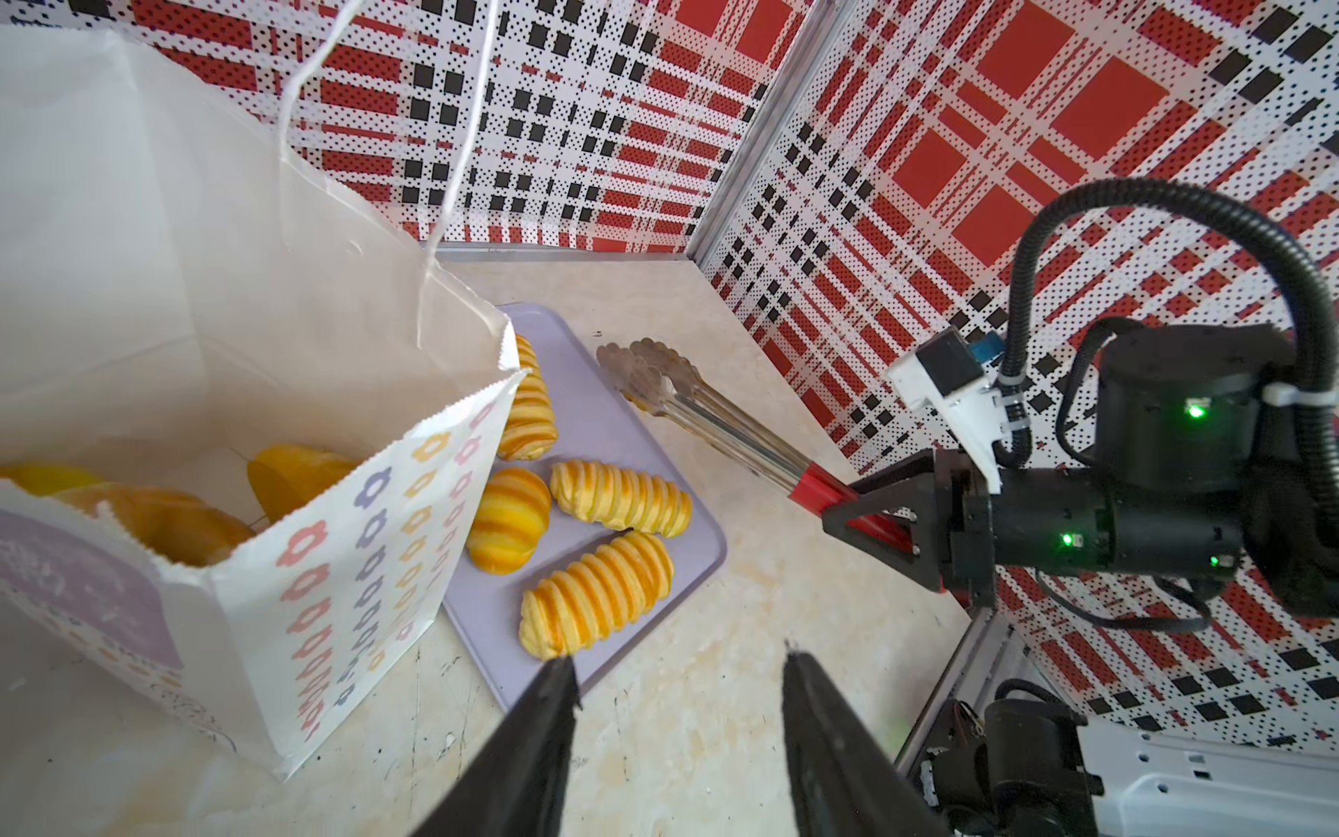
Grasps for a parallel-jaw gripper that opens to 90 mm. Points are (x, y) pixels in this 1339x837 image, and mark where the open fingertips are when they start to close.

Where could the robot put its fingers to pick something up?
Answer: [[589, 545], [662, 617]]

